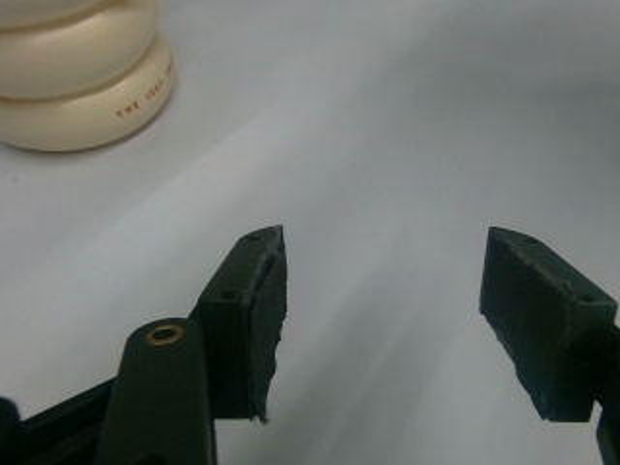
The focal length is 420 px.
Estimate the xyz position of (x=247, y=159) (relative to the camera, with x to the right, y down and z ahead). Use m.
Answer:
(-0.033, -0.039, 0.227)

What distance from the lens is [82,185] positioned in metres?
0.215

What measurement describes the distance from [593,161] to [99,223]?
0.271m

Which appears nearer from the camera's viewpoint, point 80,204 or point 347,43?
point 80,204

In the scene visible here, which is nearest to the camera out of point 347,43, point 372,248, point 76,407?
point 76,407

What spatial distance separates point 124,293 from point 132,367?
5.15 inches

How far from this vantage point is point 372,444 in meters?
0.152

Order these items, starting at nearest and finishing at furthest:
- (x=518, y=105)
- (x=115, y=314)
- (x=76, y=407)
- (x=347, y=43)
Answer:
(x=76, y=407) → (x=115, y=314) → (x=518, y=105) → (x=347, y=43)

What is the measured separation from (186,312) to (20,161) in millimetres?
123

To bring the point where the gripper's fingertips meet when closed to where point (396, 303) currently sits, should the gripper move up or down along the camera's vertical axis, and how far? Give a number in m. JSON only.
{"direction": "down", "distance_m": 0.024}

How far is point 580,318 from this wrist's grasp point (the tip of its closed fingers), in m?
0.053

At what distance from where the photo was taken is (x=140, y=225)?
20.3cm

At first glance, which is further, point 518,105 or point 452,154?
point 518,105

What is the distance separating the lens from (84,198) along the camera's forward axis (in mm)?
211

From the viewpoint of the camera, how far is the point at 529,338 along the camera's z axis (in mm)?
76

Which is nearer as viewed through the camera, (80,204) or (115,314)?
(115,314)

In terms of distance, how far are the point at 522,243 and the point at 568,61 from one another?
28.1 cm

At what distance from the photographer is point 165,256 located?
0.637 ft

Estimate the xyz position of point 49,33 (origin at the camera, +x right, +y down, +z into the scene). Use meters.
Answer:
(-0.103, -0.079, 0.177)

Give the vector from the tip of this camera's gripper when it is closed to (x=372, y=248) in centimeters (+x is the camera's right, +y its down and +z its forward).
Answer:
(1.0, 0.0, 8.7)

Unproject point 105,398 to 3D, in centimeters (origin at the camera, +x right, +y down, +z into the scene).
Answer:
(-3.2, 2.6, 6.8)

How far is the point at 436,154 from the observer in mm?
235

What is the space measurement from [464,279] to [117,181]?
0.175 metres

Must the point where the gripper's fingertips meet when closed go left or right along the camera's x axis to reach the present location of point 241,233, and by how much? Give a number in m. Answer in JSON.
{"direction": "left", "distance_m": 0.052}

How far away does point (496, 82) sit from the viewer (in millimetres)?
273

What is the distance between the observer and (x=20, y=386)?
0.163 m

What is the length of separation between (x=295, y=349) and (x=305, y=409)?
0.077ft
